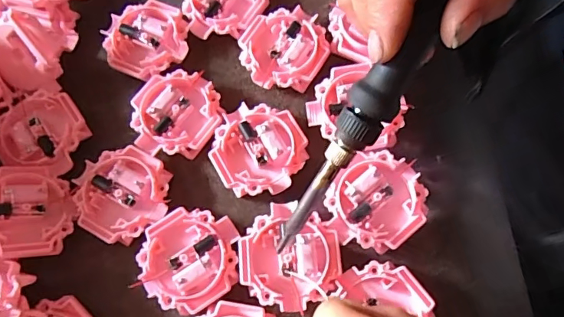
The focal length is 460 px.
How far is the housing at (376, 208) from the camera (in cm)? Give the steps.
Endpoints: (323, 204), (426, 204)
Physical size ≈ 5.5 cm
Size in pixels = 426 − 323 = 103 px
Distance from the camera = focal length × physical size / size in pixels = 460 × 5.5 / 103 = 24.6 cm
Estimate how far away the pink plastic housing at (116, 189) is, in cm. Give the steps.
Endpoints: (128, 145), (128, 245)
Physical size ≈ 5.7 cm
Size in pixels = 245 − 145 = 100 px
Distance from the camera = focal length × physical size / size in pixels = 460 × 5.7 / 100 = 26.2 cm
